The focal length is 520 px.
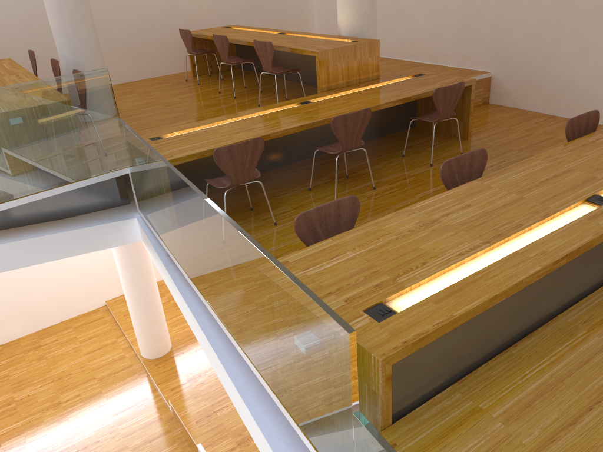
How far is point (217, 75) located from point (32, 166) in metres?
4.19

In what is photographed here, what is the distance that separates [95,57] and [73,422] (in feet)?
14.0

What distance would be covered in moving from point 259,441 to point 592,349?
1.61 meters

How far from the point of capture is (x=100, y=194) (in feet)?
14.4

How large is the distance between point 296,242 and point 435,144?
2.32 meters

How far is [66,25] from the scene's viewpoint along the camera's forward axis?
17.0 ft

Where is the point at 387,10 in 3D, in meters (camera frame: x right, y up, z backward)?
(1.22, 3.05, -7.40)

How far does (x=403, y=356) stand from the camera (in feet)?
5.63

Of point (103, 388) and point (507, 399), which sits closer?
point (507, 399)

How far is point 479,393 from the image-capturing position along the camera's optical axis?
1.91m

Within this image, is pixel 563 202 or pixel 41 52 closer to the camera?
pixel 563 202

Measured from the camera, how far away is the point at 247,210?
4.18 m

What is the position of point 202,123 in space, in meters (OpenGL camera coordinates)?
(-0.82, 0.85, -4.32)

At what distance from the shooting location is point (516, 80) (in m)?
6.06

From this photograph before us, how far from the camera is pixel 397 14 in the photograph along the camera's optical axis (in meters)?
7.27

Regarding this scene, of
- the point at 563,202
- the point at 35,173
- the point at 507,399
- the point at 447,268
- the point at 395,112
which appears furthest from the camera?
the point at 395,112

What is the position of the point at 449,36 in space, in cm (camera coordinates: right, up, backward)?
(189, 242, -665)

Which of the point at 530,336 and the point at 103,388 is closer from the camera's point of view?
the point at 530,336

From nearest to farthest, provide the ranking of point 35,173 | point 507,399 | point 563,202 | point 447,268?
point 507,399 → point 447,268 → point 563,202 → point 35,173

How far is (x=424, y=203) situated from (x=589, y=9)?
12.9 feet

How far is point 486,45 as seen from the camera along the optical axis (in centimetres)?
625

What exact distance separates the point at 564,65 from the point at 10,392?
25.5 feet

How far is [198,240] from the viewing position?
9.25 ft
